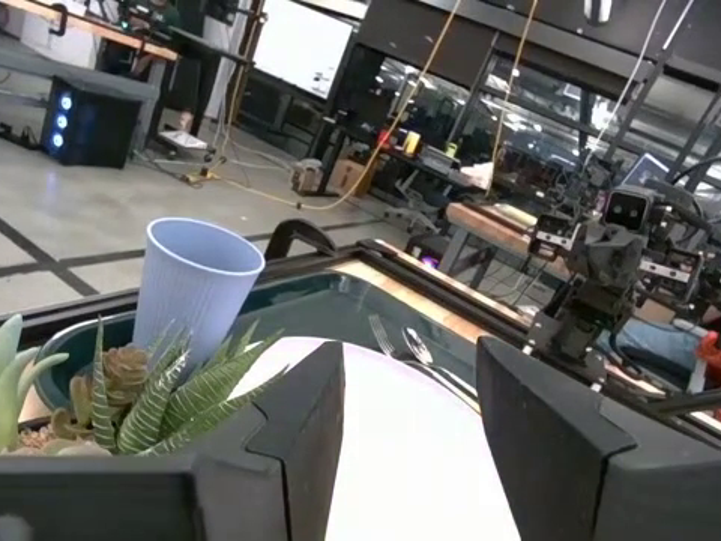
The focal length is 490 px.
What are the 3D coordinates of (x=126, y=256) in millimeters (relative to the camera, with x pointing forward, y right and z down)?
(2478, -1191, -72)

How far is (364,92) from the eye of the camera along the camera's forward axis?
4.757m

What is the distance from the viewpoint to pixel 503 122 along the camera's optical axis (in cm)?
461.7

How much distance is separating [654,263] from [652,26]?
479.8cm

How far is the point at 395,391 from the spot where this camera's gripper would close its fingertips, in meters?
0.340

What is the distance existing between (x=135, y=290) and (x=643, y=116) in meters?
5.086

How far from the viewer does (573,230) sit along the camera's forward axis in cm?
60.0

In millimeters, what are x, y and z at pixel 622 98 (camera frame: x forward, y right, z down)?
(4383, 2379, -1561)

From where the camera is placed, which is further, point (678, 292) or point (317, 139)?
point (317, 139)

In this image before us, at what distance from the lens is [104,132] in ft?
11.155

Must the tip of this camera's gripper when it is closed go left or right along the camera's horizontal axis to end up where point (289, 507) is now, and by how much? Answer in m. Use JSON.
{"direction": "left", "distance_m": 0.020}

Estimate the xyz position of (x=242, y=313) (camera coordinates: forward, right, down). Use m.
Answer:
(0.500, -0.121, 0.044)

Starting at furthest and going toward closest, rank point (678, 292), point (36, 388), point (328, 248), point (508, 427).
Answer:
1. point (328, 248)
2. point (678, 292)
3. point (36, 388)
4. point (508, 427)

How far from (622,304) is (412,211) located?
4119mm

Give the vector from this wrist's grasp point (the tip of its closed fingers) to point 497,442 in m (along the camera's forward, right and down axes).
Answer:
(-0.019, 0.015, 0.012)

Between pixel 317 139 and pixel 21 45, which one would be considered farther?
pixel 317 139

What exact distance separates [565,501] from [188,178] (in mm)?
4271

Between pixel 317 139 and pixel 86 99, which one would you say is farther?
pixel 317 139

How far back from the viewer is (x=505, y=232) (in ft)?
6.676

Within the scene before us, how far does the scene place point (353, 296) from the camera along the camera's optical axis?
66.7cm

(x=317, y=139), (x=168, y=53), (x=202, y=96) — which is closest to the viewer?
(x=168, y=53)

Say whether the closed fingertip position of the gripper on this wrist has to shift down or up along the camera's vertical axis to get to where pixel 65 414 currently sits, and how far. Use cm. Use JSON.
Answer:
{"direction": "down", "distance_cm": 4.4}

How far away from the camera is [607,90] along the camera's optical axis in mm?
4415

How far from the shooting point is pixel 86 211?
2792mm

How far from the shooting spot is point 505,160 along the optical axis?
467.8 cm

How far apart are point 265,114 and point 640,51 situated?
11.781 ft

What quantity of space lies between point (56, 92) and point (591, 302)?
3609 mm
